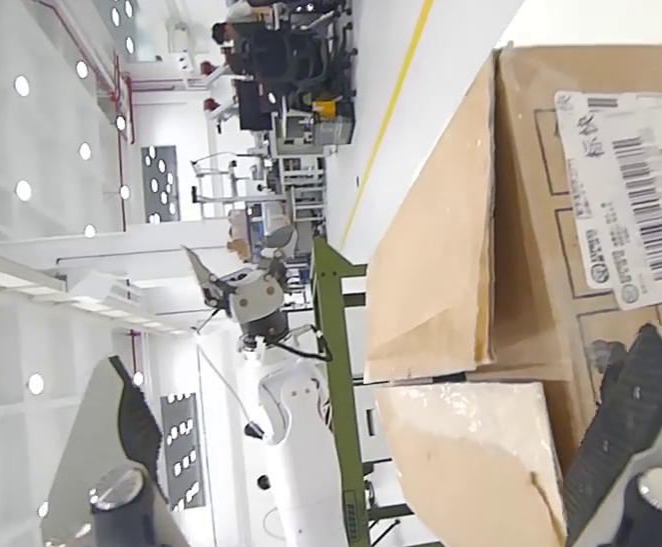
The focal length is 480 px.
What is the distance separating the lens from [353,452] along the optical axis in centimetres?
97.4

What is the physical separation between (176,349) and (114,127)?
319.0cm

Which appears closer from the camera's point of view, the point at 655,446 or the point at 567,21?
the point at 655,446

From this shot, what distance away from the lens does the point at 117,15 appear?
6.360 m

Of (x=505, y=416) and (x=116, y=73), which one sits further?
(x=116, y=73)

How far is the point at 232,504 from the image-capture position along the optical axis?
640.6cm

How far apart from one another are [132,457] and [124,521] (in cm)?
1.9

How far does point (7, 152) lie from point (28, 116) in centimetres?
55.8

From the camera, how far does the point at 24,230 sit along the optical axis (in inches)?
217.84

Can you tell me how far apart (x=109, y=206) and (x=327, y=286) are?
6.559 metres

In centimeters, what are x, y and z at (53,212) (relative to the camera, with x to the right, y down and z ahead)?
(-323.5, -68.8, 593.1)

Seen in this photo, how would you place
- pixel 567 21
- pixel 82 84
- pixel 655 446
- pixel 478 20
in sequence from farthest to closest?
1. pixel 82 84
2. pixel 478 20
3. pixel 567 21
4. pixel 655 446

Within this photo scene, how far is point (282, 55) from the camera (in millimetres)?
4231

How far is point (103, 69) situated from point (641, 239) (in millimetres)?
7564

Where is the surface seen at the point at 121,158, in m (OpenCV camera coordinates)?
(-2.853, -1.528, 6.936)

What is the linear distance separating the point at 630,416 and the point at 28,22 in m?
7.041

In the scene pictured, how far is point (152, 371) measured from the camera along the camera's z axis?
738.8 cm

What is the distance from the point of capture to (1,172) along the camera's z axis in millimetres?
5220

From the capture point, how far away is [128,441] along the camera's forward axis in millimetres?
95

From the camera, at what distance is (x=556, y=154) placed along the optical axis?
18.7cm

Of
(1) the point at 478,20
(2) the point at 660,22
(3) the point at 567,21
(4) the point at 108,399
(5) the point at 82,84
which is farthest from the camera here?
(5) the point at 82,84

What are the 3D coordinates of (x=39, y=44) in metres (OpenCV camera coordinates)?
(-3.264, -2.541, 5.820)
